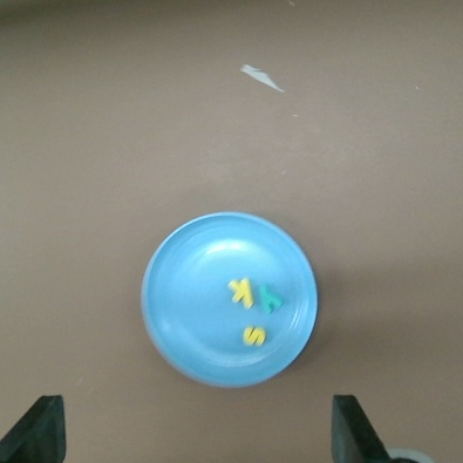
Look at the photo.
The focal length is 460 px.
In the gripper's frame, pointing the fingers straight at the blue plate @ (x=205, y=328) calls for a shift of 17 mm left and 80 mm down.
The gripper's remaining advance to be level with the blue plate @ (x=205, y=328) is 359 mm.
